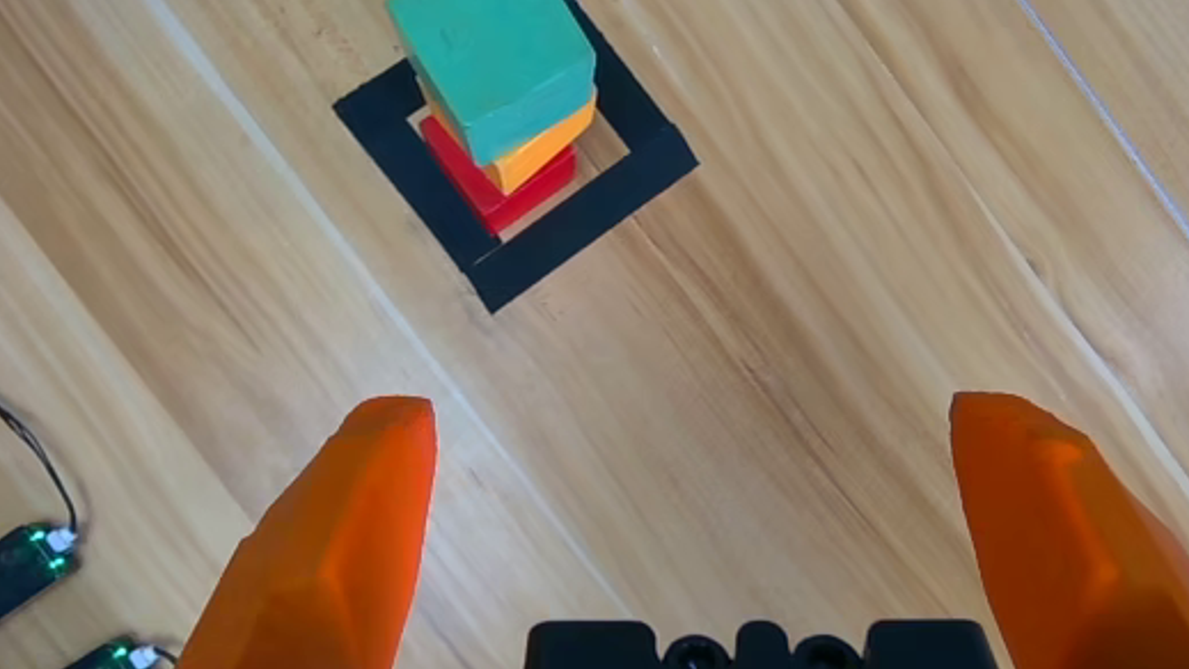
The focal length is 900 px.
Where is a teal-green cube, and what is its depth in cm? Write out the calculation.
Location: (500, 49)
Edges: (429, 86), (565, 5)
Size in pixels = sqrt((565 - 429)^2 + (86 - 5)^2) = 158 px
Physical size ≈ 4.2 cm
Depth = focal length * physical size / size in pixels = 900 * 4.2 / 158 = 23.9 cm
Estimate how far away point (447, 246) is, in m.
0.349
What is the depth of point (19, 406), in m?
0.330
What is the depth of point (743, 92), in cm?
36.3
